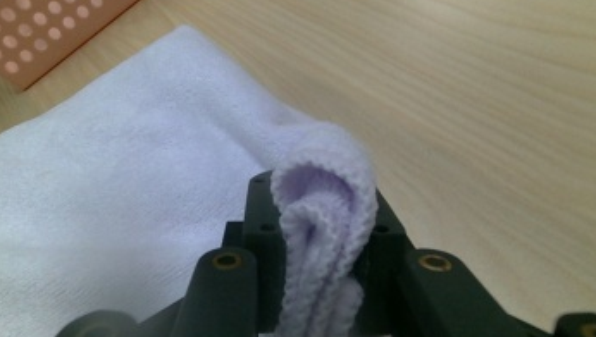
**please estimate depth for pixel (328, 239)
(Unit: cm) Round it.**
8 centimeters

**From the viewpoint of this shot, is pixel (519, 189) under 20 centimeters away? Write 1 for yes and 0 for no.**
1

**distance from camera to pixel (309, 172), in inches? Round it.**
3 inches

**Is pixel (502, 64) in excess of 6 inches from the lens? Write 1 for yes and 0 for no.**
1

